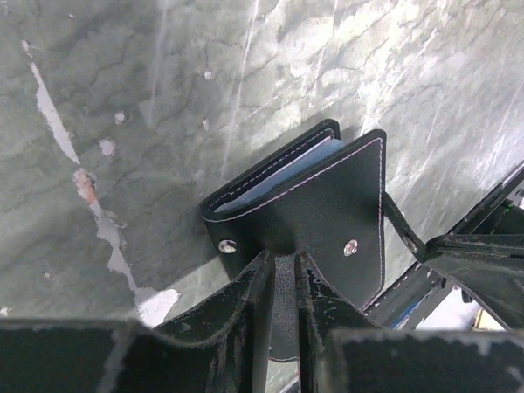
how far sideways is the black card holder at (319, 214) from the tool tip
Right 0.014 metres
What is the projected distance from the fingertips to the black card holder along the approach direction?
~0.016 metres
